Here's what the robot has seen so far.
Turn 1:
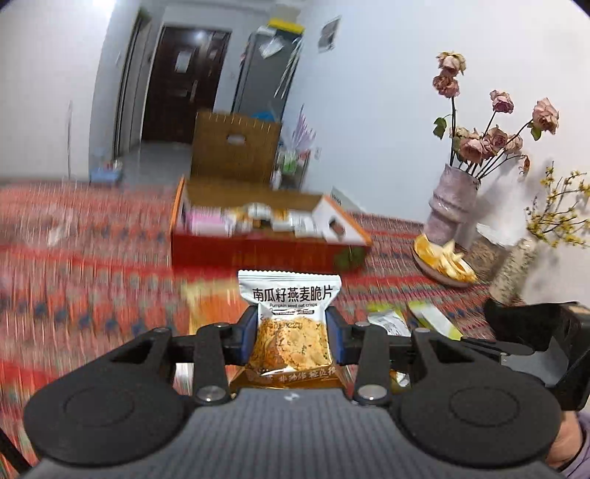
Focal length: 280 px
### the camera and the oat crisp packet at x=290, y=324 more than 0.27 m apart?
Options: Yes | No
No

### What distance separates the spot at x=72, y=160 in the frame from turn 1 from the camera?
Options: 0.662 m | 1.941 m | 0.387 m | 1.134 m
1.941 m

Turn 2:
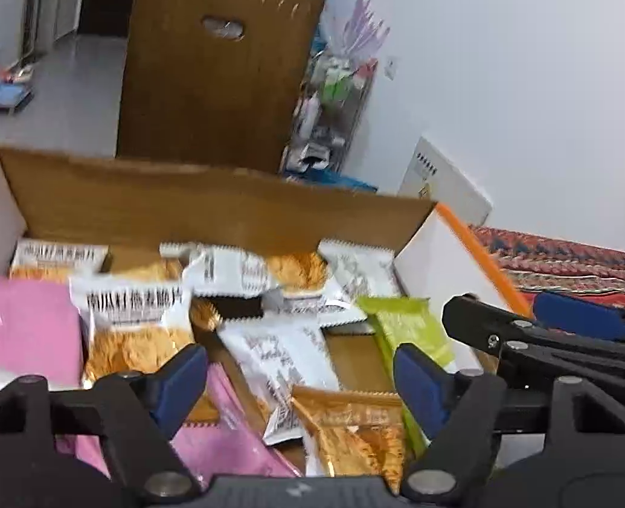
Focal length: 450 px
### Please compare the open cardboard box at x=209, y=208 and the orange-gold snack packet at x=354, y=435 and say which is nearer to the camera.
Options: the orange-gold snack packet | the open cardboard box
the orange-gold snack packet

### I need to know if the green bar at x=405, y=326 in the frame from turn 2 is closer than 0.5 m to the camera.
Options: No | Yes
Yes

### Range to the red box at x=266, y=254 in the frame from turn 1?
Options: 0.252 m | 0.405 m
0.405 m

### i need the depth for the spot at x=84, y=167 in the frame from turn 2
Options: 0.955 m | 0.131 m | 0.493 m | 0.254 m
0.254 m

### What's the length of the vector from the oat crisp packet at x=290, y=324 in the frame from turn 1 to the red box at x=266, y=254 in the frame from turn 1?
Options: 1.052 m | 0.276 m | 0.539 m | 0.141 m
0.276 m

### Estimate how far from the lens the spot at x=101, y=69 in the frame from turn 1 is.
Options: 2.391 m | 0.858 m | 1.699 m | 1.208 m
1.699 m

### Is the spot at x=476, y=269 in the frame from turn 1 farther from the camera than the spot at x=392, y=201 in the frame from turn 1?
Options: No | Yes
No

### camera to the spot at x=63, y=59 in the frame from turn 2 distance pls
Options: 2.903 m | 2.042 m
2.903 m

